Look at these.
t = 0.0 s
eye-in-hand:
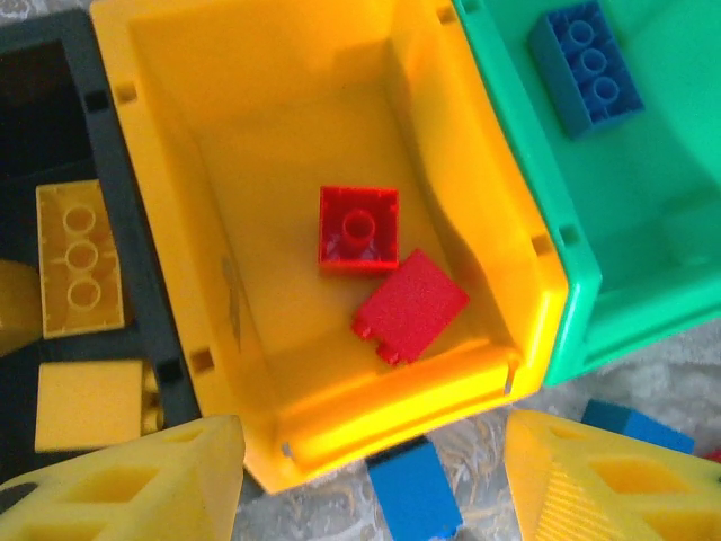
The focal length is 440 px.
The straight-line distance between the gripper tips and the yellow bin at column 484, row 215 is 3.9 inches.
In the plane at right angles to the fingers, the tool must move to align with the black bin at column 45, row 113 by 5.0 inches left and 2.1 inches up.
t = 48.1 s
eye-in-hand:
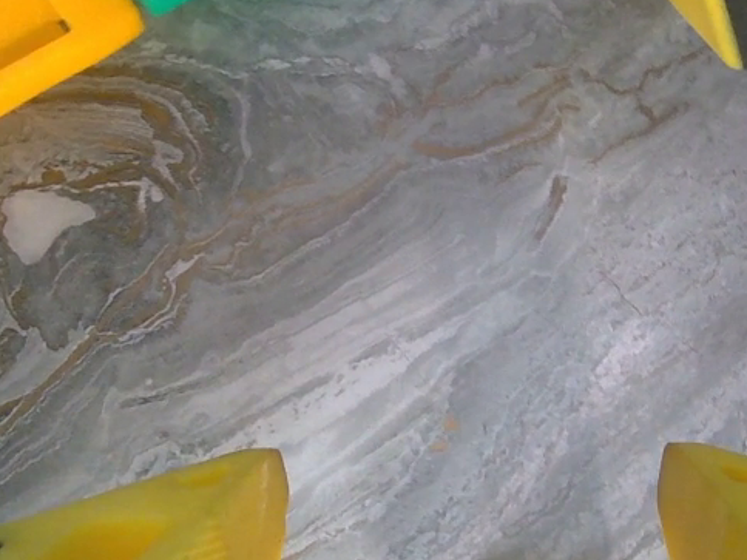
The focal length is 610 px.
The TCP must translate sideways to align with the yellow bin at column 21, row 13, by 3.9 inches left.
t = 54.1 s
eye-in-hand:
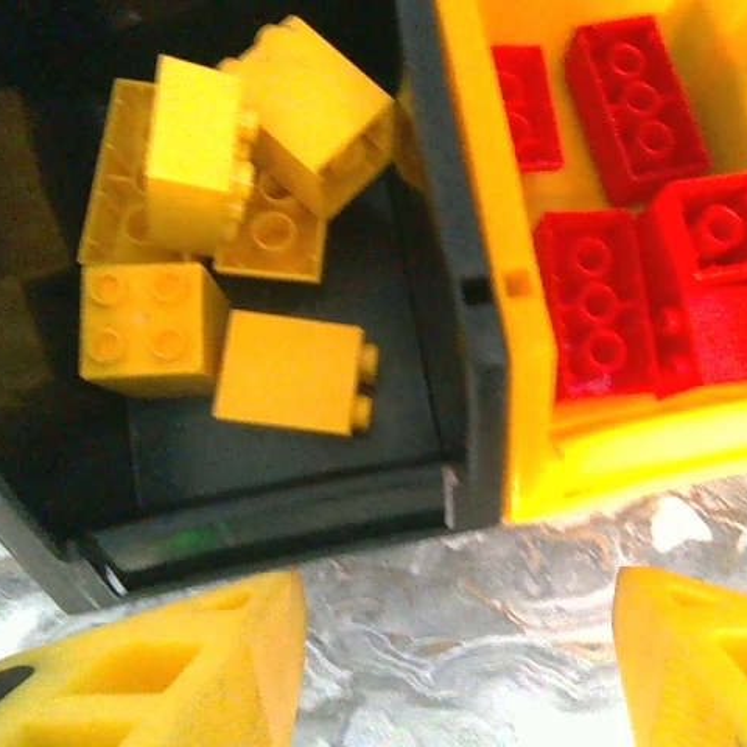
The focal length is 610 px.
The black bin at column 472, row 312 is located 2.7 inches from the end effector's fingertips.
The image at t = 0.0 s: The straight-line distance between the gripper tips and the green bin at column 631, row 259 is 7.8 inches.
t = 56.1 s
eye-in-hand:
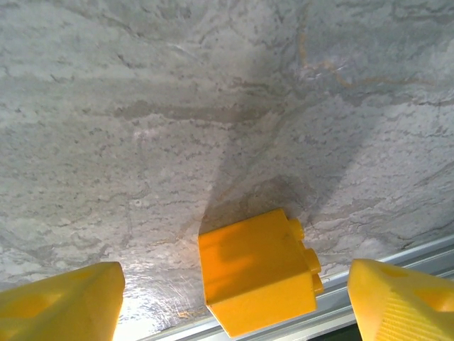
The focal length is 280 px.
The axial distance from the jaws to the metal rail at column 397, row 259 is 2.3 inches.
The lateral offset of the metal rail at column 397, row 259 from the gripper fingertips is 3.8 inches right.
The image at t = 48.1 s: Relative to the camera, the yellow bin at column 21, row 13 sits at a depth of 5.1 inches.
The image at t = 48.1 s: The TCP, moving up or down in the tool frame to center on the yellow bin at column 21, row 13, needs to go 2.5 inches up.
